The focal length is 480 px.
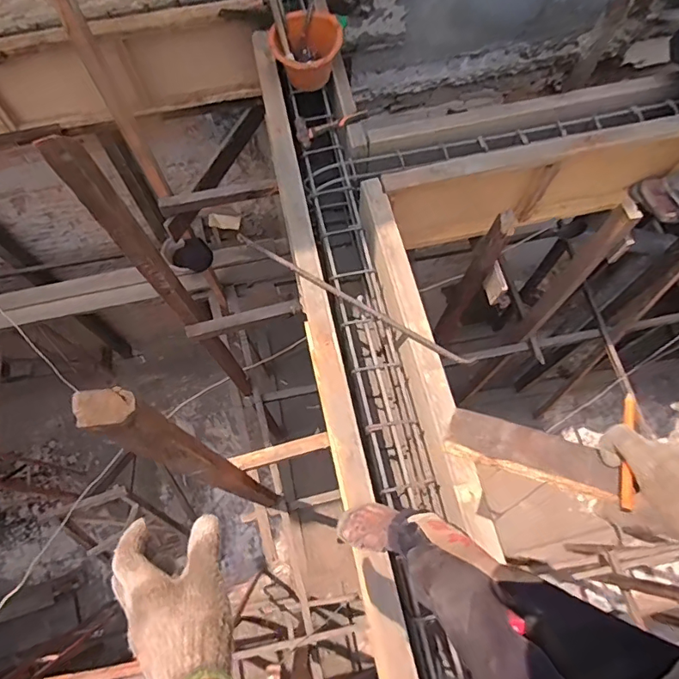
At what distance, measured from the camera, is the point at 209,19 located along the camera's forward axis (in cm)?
187.1

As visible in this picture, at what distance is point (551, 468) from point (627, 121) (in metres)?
1.635

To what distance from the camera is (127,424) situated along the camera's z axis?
689 millimetres

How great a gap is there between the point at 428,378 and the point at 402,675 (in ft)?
2.317

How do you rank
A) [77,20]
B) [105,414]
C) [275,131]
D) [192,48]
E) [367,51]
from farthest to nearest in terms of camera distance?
[367,51], [192,48], [275,131], [77,20], [105,414]

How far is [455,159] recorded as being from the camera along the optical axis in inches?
65.92

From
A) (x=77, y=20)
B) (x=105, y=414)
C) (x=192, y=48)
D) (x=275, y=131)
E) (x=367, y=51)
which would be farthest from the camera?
(x=367, y=51)

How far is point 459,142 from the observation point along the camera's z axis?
1.691 meters

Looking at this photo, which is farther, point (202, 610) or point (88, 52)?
point (88, 52)

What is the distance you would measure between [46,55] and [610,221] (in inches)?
92.37

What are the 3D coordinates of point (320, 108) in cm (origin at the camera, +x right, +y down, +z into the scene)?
(-7.4, -83.8, 174.4)

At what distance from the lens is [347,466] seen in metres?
1.312

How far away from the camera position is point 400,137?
1.676 metres

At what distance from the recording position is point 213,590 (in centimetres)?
39.1

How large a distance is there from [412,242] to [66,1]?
4.900 ft

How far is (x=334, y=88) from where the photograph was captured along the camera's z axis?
173.6 cm

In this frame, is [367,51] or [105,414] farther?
[367,51]

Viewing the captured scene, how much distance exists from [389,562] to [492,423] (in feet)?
2.416

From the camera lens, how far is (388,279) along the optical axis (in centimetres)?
150.4

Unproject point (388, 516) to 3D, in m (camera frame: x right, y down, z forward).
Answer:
(0.118, 0.431, 1.193)

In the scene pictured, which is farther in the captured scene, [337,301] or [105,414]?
[337,301]

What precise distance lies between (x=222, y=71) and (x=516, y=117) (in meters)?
1.231

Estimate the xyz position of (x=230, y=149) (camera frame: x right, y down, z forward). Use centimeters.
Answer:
(-52.3, -91.0, 227.2)
